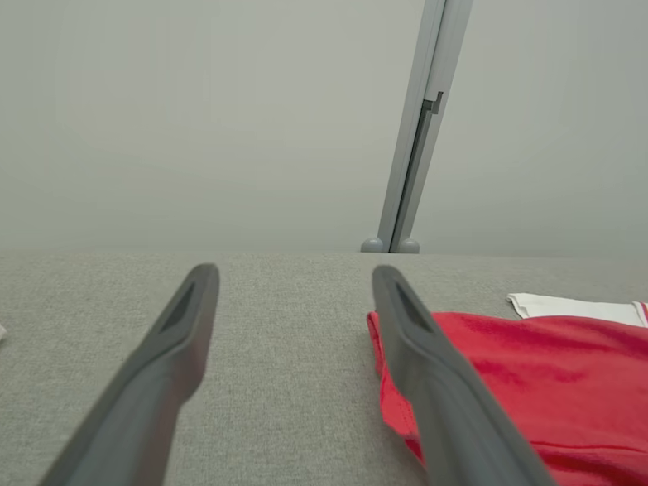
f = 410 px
Query: Distance of the point at (347,310) relative to the point at (355,173)?
Options: 0.394 metres | 0.828 metres
Result: 0.394 metres
Query: Tell me how far into the scene the point at (427,224) sits, measured from the camera.
Options: 2.579 metres | 0.404 metres | 0.749 metres | 1.390 metres
Result: 0.749 metres
Query: Figure out whether the point at (313,406) or the point at (355,173) is nearer the camera.
Options: the point at (313,406) | the point at (355,173)
Result: the point at (313,406)
